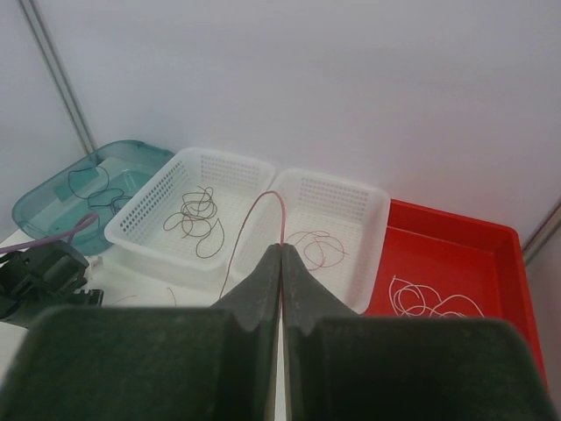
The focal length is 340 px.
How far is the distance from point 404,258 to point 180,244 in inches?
20.33

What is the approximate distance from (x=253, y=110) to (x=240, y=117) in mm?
42

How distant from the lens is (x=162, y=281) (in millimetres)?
720

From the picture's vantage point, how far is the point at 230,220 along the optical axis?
849mm

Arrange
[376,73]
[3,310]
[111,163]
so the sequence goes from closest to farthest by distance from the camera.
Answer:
[3,310], [376,73], [111,163]

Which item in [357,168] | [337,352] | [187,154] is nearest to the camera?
[337,352]

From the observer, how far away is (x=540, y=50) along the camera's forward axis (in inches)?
21.38

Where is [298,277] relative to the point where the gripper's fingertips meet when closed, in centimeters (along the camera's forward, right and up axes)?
(-4.8, 0.6, -0.1)

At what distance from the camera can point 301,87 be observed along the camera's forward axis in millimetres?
711

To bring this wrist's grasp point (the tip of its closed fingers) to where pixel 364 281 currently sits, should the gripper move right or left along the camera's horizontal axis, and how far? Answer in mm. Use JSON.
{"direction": "right", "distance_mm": 154}

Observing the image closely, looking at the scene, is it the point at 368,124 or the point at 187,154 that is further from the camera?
the point at 187,154

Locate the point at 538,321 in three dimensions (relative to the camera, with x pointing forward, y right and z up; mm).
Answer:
(684, 520, -215)

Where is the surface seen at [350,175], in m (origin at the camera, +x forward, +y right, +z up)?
(0.820, 0.165, 0.094)

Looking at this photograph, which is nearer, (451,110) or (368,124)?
(451,110)

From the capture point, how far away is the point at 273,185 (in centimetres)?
80.6

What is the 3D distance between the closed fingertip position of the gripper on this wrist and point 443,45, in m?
0.598

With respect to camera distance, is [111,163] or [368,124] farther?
[111,163]

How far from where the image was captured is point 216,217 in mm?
856

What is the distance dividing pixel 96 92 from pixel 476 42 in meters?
0.885

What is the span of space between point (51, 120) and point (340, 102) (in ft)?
2.527

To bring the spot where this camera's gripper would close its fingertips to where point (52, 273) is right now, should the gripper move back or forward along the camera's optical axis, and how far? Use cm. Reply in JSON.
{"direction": "forward", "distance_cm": 31.2}

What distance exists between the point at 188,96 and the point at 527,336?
842mm

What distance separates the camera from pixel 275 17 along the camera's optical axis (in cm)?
63.8

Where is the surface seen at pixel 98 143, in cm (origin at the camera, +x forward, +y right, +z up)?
(103.5, -55.8, 21.9)

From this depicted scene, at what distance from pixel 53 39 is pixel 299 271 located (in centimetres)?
102.3

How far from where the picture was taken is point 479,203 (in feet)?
2.475

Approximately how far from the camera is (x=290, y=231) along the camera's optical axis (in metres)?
0.831
